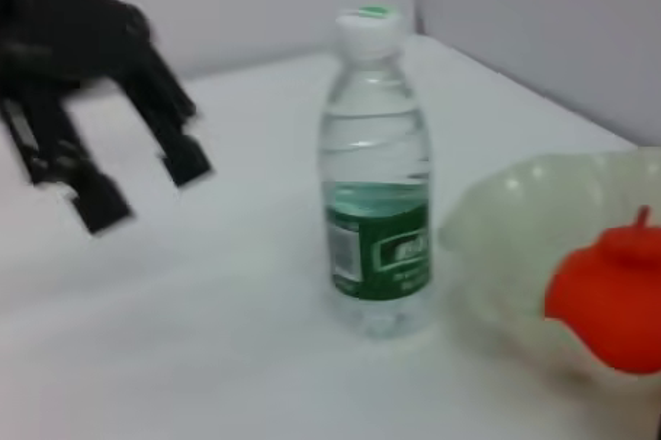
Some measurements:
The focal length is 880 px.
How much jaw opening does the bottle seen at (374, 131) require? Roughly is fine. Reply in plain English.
The bottle seen at (374, 131) has a width of 57 mm.

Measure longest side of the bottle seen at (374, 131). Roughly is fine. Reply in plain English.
Tip to tip, the bottle seen at (374, 131) measures about 181 mm.

